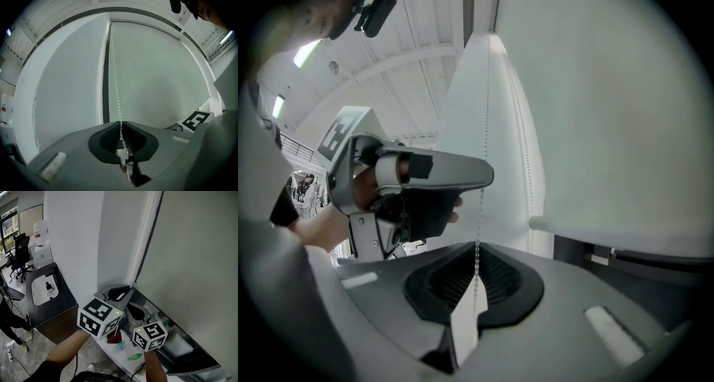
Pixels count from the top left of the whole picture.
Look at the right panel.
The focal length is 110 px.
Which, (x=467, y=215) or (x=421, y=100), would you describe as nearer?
(x=467, y=215)

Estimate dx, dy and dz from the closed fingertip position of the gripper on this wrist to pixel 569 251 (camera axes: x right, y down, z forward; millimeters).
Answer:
(163, 52, 36)

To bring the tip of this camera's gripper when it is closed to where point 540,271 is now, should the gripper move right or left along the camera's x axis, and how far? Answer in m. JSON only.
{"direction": "right", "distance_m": 0.047}

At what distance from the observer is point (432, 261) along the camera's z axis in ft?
0.207

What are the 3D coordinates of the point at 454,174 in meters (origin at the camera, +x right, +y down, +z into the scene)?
(-0.018, -0.011, 0.085)

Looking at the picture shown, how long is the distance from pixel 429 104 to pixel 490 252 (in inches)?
93.97

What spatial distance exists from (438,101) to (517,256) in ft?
7.536

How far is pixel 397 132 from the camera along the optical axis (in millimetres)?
2316

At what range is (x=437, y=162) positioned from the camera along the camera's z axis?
0.082 m

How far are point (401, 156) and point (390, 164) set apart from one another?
0.011 meters

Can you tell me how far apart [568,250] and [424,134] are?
3.152 meters

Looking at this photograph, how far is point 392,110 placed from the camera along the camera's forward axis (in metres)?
1.645

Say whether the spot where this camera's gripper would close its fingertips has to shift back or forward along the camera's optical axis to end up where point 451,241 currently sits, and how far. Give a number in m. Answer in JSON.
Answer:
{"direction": "forward", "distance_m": 0.066}

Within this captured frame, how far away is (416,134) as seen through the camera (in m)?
2.505

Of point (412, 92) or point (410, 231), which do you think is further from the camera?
point (412, 92)

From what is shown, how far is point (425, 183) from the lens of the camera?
0.077m

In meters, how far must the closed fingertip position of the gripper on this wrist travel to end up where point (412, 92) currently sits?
2.307

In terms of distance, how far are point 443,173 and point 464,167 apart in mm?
17

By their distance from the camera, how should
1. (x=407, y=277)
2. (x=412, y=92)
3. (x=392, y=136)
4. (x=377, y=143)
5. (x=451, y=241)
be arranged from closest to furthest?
1. (x=407, y=277)
2. (x=377, y=143)
3. (x=451, y=241)
4. (x=412, y=92)
5. (x=392, y=136)

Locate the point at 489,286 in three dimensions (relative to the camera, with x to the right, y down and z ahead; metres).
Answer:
(0.012, 0.088, 0.083)

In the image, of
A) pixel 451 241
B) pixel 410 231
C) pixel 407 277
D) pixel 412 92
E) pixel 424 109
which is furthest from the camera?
pixel 424 109

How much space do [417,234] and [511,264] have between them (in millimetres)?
91

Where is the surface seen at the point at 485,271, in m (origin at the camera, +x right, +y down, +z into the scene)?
(0.009, 0.076, 0.091)

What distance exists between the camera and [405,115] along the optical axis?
1.824 metres

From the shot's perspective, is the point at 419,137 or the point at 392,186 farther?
the point at 419,137

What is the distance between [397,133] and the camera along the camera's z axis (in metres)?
2.341

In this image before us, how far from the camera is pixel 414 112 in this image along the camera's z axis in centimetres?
178.7
